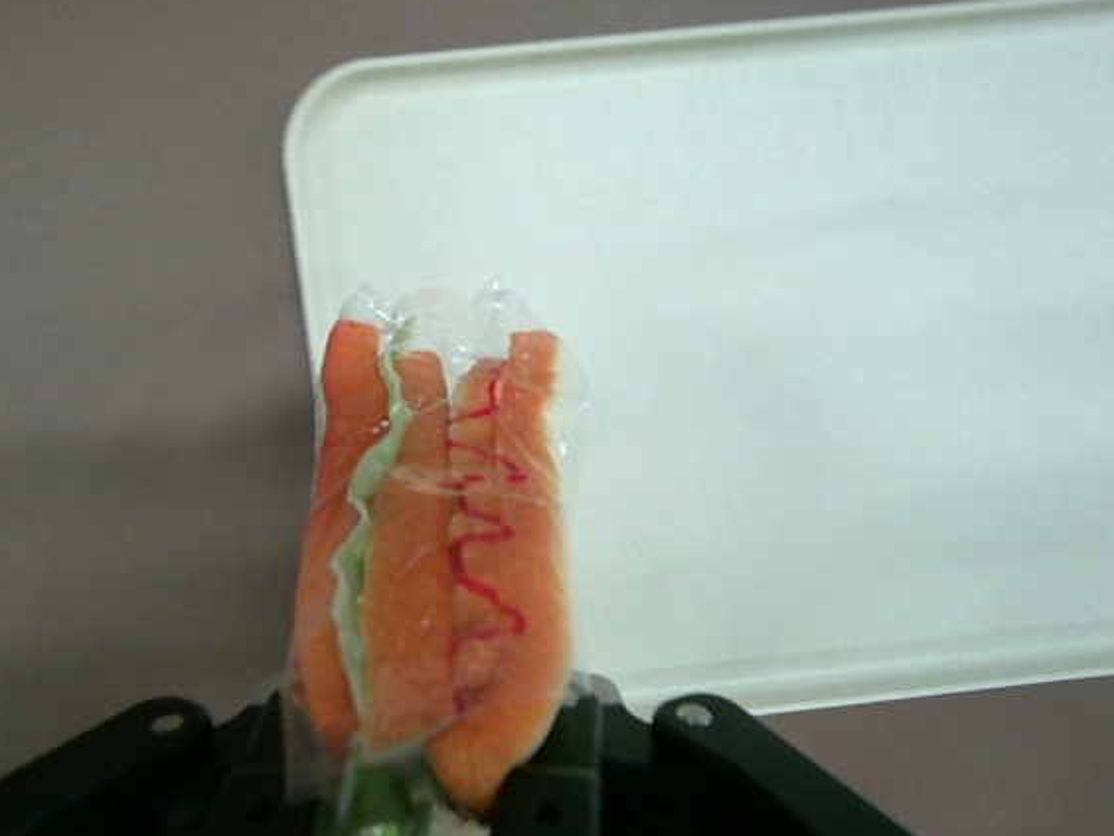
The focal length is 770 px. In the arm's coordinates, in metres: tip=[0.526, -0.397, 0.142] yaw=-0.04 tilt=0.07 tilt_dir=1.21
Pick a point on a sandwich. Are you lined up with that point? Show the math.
Sandwich: at (437, 572)
Going straight down, the gripper lands at: (448, 639)
Offset right in the image ≈ 0.001 m
Offset up in the image ≈ 0.031 m
Image right, in the arm's axes = (cos(yaw), sin(yaw)) = (cos(-0.04), sin(-0.04)) = (0.999, -0.040)
Image up, in the arm's axes = (-sin(yaw), cos(yaw)) = (0.040, 0.999)
Move = offset right × image right + offset up × image up = 0.001 × (0.999, -0.040) + 0.031 × (0.040, 0.999) = (0.002, 0.031) m
Goal = tip + move = (0.526, -0.397) + (0.002, 0.031) = (0.528, -0.366) m
Length of the move = √(0.002² + 0.031²) = 0.031 m
Lined up (within 0.02 m)? 0.031 ≥ 0.02, so no
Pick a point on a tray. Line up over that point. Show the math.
Tray: at (816, 305)
Going straight down, the gripper lands at: (448, 639)
Offset right in the image ≈ 0.138 m
Offset up in the image ≈ 0.072 m
Image right, in the arm's axes = (cos(yaw), sin(yaw)) = (cos(-0.04), sin(-0.04)) = (0.999, -0.040)
Image up, in the arm's axes = (-sin(yaw), cos(yaw)) = (0.040, 0.999)
Move = offset right × image right + offset up × image up = 0.138 × (0.999, -0.040) + 0.072 × (0.040, 0.999) = (0.141, 0.066) m
Goal = tip + move = (0.526, -0.397) + (0.141, 0.066) = (0.667, -0.331) m
Length of the move = √(0.141² + 0.066²) = 0.156 m
Lined up before moving (within 0.02 m)? 0.156 ≥ 0.02, so no
